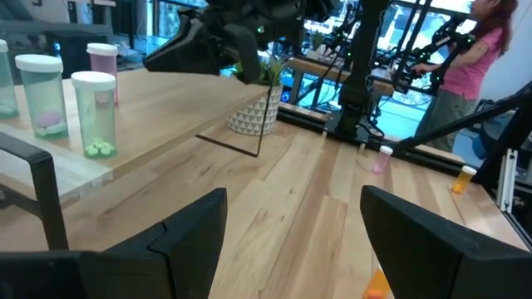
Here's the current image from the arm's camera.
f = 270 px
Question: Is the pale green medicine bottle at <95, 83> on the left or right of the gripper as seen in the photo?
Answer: left

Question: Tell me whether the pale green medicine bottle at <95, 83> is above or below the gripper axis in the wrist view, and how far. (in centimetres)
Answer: up 3.7 centimeters

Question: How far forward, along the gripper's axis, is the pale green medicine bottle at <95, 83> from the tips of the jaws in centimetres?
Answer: approximately 9.2 centimeters

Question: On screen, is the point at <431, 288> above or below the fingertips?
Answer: below

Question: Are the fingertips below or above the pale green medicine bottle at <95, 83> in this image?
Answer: below

